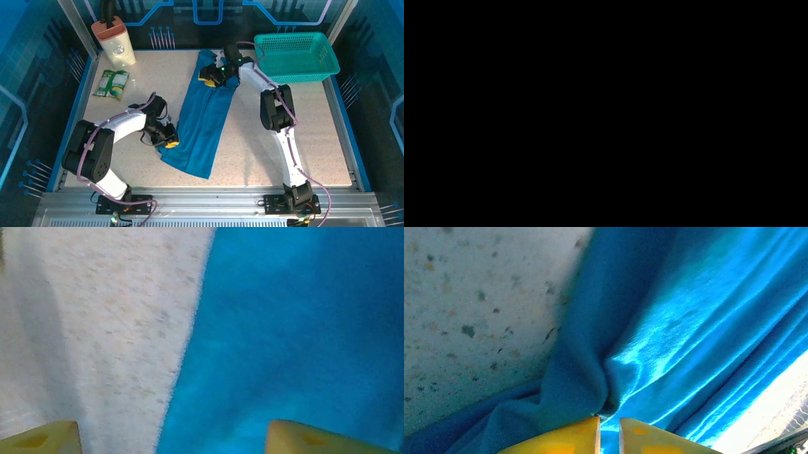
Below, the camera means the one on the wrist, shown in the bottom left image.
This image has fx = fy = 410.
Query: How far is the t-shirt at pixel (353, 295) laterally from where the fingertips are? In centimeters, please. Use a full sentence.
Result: To line the gripper up with the t-shirt at pixel (353, 295), it needs to move 5.5 centimeters to the right.
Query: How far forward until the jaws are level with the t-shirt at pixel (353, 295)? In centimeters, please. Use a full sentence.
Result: The gripper's remaining advance to be level with the t-shirt at pixel (353, 295) is 4.1 centimeters.
